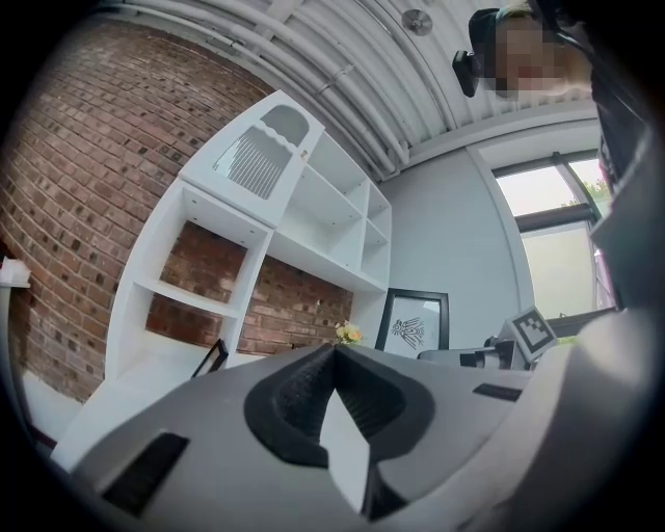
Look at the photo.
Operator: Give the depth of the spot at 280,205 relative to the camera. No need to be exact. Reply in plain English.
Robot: Looks like 43 centimetres.
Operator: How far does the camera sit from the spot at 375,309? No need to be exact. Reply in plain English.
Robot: 85 centimetres, roughly.
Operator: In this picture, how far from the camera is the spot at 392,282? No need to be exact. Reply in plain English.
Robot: Around 122 centimetres.
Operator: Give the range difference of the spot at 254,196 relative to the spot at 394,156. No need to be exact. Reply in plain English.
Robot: Close to -103 centimetres.
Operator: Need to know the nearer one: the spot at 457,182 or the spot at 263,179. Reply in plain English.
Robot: The spot at 263,179 is closer to the camera.
